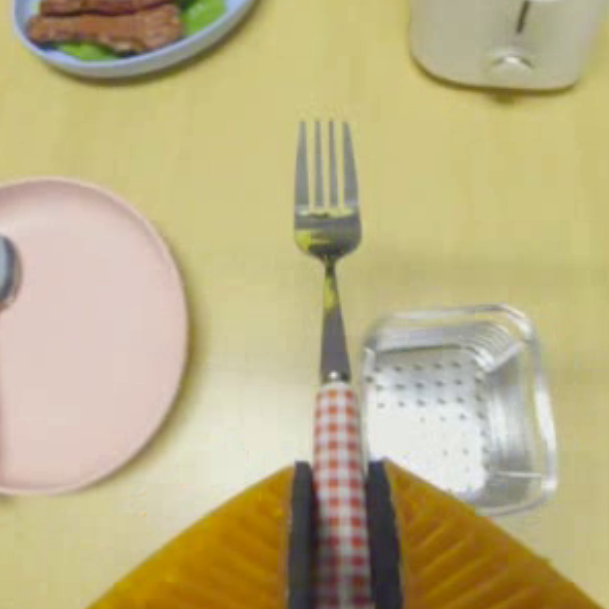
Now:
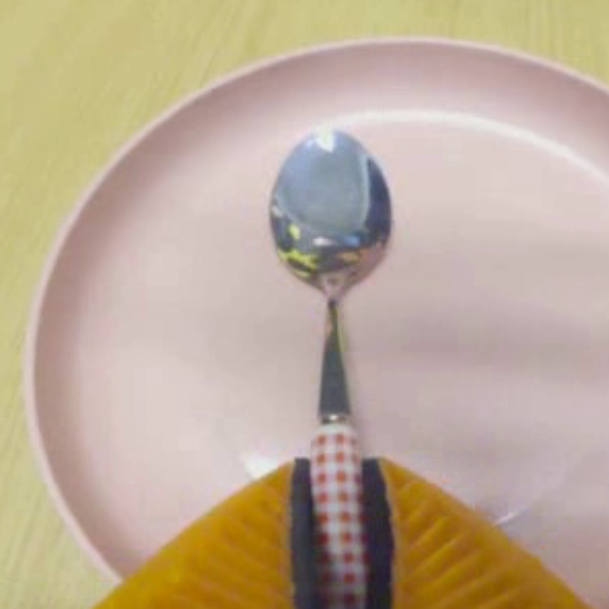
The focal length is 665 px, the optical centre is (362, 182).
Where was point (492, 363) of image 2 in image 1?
[66, 347]
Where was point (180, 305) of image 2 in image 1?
out of view
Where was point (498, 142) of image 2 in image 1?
[78, 230]
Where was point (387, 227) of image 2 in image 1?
[16, 285]
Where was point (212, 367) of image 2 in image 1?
out of view
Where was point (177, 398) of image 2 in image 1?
out of view
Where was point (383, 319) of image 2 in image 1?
[23, 328]
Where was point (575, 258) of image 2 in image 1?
[108, 292]
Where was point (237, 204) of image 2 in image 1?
out of view
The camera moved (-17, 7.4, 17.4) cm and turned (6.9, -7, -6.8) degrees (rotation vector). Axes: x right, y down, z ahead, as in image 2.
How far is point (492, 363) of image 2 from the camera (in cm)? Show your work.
In image 1: (66, 347)
Lens distortion: too large to triangulate
Estimated depth ≈ 16.2 cm
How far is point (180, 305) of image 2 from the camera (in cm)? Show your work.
In image 1: out of view, so can't triangulate
Estimated depth ≈ 17.0 cm
